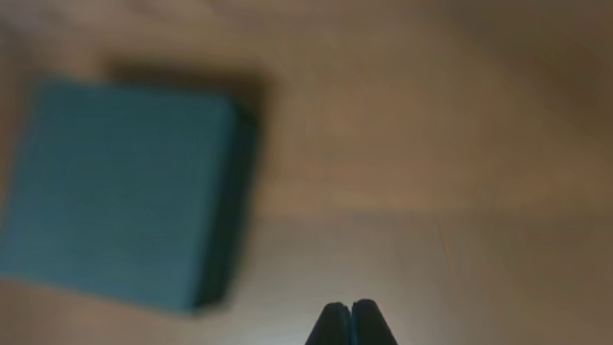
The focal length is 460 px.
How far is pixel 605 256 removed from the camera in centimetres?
37.1

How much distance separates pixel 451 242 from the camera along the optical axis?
405mm

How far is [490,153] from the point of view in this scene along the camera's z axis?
1.346 feet

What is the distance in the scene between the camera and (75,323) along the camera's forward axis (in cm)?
48.1

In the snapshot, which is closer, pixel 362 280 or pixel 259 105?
pixel 362 280

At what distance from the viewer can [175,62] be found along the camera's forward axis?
0.509 meters

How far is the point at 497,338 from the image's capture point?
1.249ft

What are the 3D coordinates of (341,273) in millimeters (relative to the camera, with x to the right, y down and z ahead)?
(33, 93, 425)

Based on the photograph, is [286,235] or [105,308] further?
[105,308]

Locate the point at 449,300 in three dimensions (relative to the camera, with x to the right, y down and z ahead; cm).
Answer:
(12.7, 11.3, 39.6)

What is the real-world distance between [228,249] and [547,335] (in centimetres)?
28.8

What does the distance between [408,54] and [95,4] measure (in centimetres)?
37.0

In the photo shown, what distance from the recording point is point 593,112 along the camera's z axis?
15.49 inches

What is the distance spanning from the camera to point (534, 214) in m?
0.391

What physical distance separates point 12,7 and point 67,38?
96 millimetres

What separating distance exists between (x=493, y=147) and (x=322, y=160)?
161mm

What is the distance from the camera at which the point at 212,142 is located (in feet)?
1.269

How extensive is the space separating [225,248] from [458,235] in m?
0.210

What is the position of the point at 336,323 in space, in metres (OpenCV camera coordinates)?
(0.006, 0.027, 0.081)

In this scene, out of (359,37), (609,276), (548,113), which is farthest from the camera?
(359,37)

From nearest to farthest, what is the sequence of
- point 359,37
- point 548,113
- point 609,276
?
point 609,276 < point 548,113 < point 359,37

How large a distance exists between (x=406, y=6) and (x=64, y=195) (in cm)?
36.6

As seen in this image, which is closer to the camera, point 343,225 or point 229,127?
point 229,127
